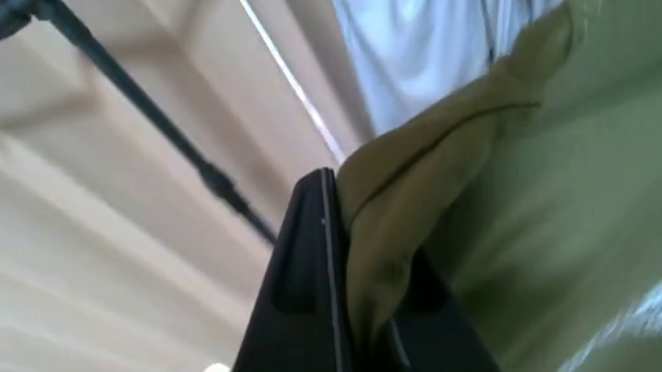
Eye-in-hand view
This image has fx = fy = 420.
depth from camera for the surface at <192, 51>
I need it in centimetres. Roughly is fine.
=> 69 centimetres.
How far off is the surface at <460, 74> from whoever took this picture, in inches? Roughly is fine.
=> 25 inches.
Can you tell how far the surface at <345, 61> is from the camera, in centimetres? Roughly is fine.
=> 74 centimetres.
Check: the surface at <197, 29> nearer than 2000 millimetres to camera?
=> Yes.
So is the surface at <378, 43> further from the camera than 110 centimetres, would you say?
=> No.
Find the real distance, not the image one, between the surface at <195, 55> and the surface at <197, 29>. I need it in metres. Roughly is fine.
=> 0.06 metres.
